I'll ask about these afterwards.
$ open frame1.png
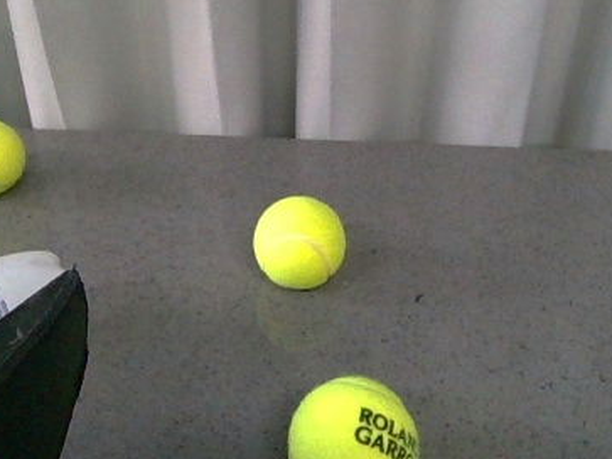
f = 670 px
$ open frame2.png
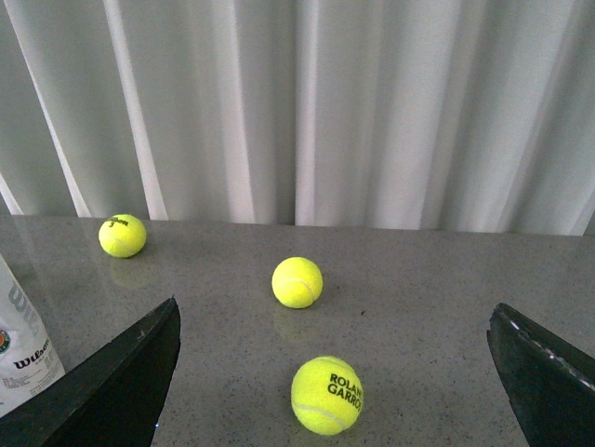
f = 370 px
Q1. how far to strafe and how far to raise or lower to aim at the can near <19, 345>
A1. Go 24.1 cm to the left and 16.9 cm down.

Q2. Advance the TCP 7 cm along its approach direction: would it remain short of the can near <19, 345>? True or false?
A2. True

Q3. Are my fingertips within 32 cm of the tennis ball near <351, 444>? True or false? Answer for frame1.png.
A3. True

